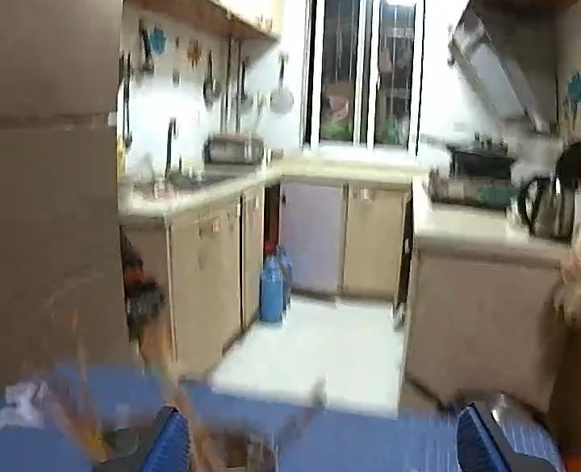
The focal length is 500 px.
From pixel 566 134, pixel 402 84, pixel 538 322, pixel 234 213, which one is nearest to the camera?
pixel 538 322

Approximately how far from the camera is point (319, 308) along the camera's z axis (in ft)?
9.67

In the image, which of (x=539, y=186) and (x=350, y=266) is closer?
(x=539, y=186)

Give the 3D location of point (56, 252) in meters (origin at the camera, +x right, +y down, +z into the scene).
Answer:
(-0.499, 0.026, 0.977)

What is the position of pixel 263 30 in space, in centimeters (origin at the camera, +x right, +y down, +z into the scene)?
(-17.4, -124.0, 281.0)

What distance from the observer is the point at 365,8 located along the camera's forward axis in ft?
10.37

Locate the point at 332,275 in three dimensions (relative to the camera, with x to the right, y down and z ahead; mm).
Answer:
(252, 240, 3011)

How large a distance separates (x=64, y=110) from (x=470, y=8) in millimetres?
1610

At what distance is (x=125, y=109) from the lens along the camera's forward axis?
7.227ft

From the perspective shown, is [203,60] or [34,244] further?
[203,60]

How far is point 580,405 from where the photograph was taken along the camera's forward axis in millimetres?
1203

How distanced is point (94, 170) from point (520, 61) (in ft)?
5.28

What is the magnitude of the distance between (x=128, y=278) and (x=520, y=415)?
1.35 metres

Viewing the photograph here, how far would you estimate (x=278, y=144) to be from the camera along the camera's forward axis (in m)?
3.35

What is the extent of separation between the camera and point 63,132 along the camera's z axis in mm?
959

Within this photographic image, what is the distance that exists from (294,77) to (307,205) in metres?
0.94

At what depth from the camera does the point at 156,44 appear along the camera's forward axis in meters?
2.41

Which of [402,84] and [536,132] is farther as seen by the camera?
[402,84]

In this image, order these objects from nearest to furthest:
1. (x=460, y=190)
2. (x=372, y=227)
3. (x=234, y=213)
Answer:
(x=460, y=190) < (x=234, y=213) < (x=372, y=227)

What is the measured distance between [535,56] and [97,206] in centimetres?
169.9

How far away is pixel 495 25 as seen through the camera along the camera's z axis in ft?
5.71

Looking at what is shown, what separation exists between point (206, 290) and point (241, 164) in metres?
1.25

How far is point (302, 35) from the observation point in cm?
318.4
